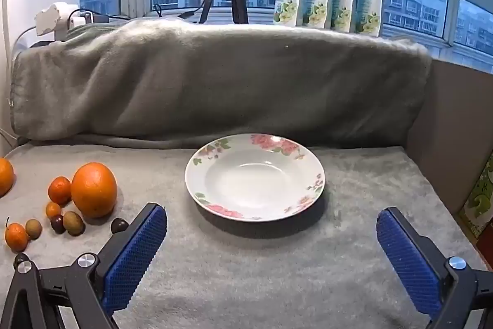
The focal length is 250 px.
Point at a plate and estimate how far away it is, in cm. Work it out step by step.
Position in the image: (243, 177)
Opposite edges: (185, 177), (324, 177)
Span in pixels = 324 - 185 = 139 px
Real span: about 17.8 cm
Distance = focal length * real span / span in pixels = 250 * 17.8 / 139 = 32.0 cm
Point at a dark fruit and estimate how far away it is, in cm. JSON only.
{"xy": [119, 223], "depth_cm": 23.8}
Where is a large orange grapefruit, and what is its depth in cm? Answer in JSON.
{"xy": [94, 183], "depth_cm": 24.8}
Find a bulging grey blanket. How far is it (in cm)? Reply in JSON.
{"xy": [147, 82], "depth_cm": 36.0}
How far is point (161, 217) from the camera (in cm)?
10.0
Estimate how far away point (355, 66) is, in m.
0.373
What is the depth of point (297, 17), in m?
0.494
